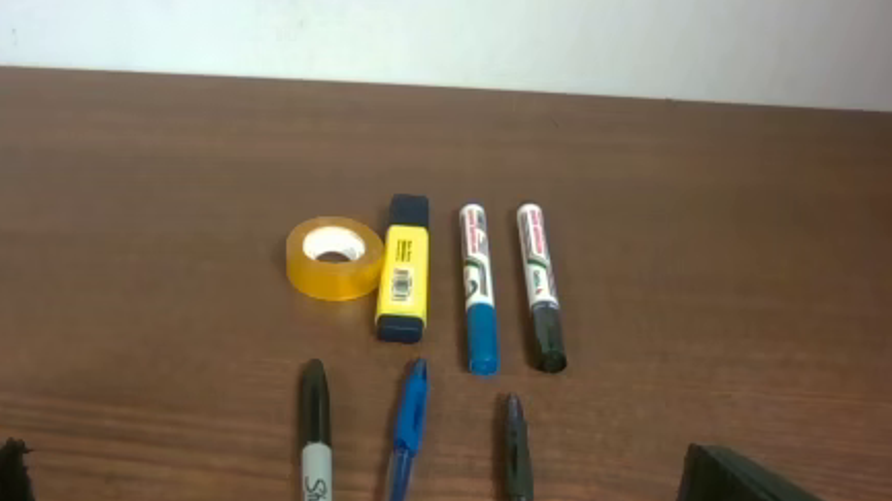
<question>Using top-left origin pixel coordinates, which of the yellow tape roll or the black pen at (x=518, y=431) has the maximum vertical coordinate?
(A) the black pen (B) the yellow tape roll</question>
<answer>(A) the black pen</answer>
<question>Setting something down next to the black pen at (x=518, y=431) but not between the black pen at (x=518, y=431) and the yellow tape roll, which side of the black pen at (x=518, y=431) should it go, left or right?
(A) left (B) right</question>
<answer>(B) right</answer>
<question>Interpolating halfway from the yellow tape roll toward the black pen at (x=518, y=431), is the new point to the right or left of where you started?
(A) right (B) left</question>
<answer>(A) right</answer>
<question>Hand placement for shoving the blue pen at (x=476, y=264) away from the gripper: right or left side of it, from the camera's view?
(A) right (B) left</question>
<answer>(B) left</answer>
